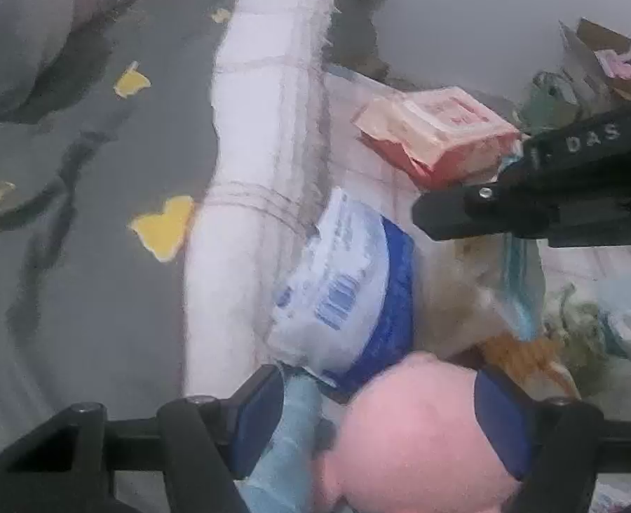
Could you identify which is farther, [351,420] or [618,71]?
[618,71]

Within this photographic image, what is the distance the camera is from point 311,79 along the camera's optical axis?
531mm

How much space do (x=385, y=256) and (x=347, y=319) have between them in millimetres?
58

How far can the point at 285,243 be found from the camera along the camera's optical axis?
1.133 ft

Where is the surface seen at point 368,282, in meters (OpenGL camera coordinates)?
(0.032, -0.016, -0.315)

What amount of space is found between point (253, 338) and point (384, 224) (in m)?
0.134

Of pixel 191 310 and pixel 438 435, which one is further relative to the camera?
pixel 191 310

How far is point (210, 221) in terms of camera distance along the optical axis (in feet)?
1.068

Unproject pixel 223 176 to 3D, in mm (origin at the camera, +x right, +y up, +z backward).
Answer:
(-66, 56, -367)

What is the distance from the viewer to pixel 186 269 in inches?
11.49

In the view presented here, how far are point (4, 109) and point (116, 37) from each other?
8.32 inches

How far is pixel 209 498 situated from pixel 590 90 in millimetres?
2017

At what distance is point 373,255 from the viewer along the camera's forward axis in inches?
13.07

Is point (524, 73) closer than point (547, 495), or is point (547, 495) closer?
point (547, 495)

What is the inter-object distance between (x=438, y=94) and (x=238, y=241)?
1.264 feet

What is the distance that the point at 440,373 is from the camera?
0.257 metres

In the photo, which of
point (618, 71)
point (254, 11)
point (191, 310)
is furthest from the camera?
point (618, 71)

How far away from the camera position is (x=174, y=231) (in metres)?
0.313

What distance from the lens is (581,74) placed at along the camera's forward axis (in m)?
1.731

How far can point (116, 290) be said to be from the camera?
27.3 centimetres

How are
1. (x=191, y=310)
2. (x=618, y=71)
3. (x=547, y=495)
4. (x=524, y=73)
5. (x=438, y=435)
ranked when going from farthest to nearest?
(x=524, y=73), (x=618, y=71), (x=191, y=310), (x=438, y=435), (x=547, y=495)

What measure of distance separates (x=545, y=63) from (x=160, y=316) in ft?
6.843

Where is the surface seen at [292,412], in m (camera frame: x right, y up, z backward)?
(-0.012, -0.075, -0.248)
